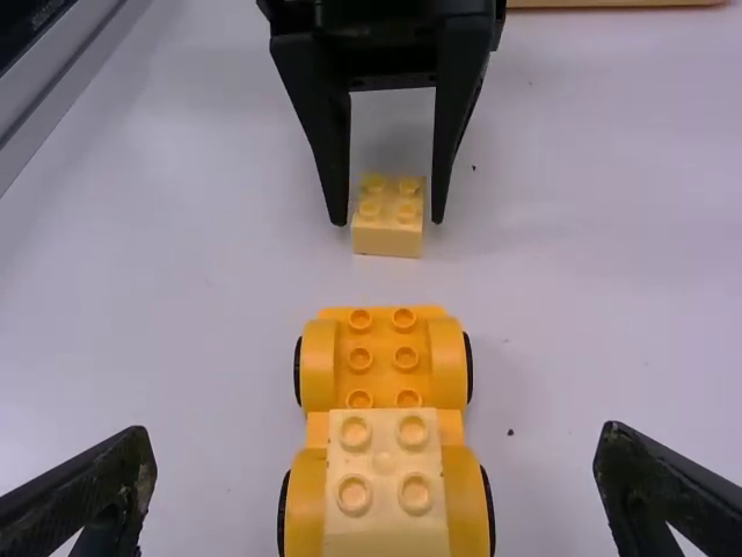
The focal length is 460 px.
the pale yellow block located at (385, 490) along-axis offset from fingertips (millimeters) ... 12
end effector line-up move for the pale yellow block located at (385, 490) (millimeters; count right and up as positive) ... 3, -26
